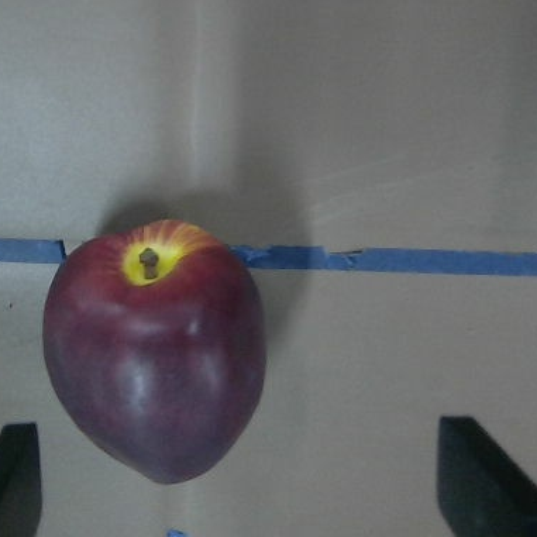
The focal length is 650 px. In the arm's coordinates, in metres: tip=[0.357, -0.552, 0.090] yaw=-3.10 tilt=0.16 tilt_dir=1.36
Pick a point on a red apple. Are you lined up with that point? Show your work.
Red apple: at (152, 326)
Spot straight below the gripper: (231, 357)
Offset right in the picture ≈ -0.024 m
Offset up in the picture ≈ 0.010 m
Picture right, in the arm's axes = (cos(yaw), sin(yaw)) = (cos(-3.10), sin(-3.10)) = (-0.999, -0.042)
Picture up, in the arm's axes = (-sin(yaw), cos(yaw)) = (0.042, -0.999)
Move = offset right × picture right + offset up × picture up = -0.024 × (-0.999, -0.042) + 0.010 × (0.042, -0.999) = (0.024, -0.009) m
New position = tip + move = (0.357, -0.552) + (0.024, -0.009) = (0.381, -0.561) m
Length of the move = √(0.024² + (-0.009)²) = 0.026 m
Lined up (within 0.02 m)? 0.026 ≥ 0.02, so no
